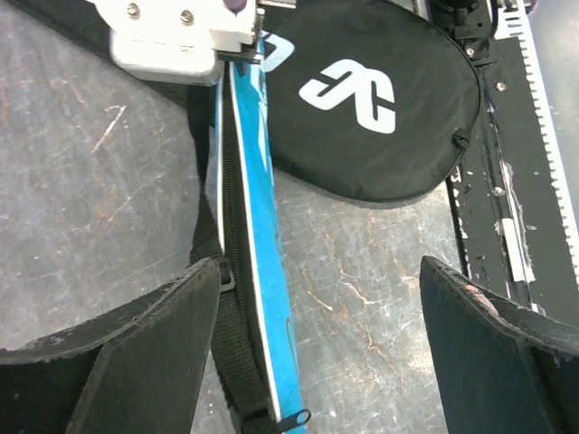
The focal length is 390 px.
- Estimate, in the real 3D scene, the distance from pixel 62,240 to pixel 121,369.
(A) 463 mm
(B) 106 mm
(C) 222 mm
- A
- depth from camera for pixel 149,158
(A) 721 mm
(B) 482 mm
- B
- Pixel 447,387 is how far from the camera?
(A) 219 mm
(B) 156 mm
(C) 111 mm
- C
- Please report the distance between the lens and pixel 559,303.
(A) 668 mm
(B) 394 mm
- B
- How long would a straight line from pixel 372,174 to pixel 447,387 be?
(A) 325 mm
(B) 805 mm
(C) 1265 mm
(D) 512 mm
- A
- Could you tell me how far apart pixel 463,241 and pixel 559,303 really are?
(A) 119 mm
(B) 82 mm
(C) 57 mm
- A
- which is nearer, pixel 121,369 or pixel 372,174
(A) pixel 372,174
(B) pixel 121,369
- B
